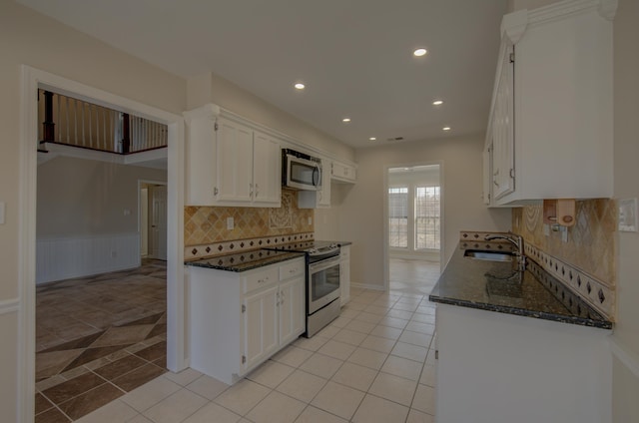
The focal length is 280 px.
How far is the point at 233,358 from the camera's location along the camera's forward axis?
2.29 meters

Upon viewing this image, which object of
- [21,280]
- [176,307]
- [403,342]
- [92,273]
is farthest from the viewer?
[92,273]

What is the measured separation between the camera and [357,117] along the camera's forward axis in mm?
3631

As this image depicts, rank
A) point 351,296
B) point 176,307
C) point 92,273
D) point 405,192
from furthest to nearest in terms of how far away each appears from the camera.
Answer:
point 405,192 > point 92,273 > point 351,296 > point 176,307

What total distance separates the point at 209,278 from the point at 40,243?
17.1 feet

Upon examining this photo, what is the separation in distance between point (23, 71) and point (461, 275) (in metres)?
3.04

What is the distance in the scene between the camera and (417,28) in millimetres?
1897

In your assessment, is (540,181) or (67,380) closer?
(540,181)

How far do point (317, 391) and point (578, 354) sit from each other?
1684 mm

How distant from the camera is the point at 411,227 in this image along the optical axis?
8.41 meters

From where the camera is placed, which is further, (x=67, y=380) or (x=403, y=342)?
(x=403, y=342)

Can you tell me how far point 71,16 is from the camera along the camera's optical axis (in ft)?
5.84

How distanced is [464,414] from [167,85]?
311 centimetres

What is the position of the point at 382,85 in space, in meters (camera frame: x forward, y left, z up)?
(2.73, -0.61, 1.22)

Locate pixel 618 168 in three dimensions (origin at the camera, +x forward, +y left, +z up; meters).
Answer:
(1.08, -1.14, 0.16)

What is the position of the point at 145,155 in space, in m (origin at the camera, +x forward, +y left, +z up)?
(6.07, 3.72, 1.21)

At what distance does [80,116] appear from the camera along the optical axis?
5902 mm

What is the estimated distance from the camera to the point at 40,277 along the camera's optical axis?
532cm

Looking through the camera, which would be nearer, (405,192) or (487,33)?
(487,33)

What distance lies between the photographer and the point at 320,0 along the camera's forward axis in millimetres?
1645

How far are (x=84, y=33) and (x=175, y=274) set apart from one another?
1876 millimetres

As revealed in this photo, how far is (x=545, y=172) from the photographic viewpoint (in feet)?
3.99

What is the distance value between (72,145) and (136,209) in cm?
183
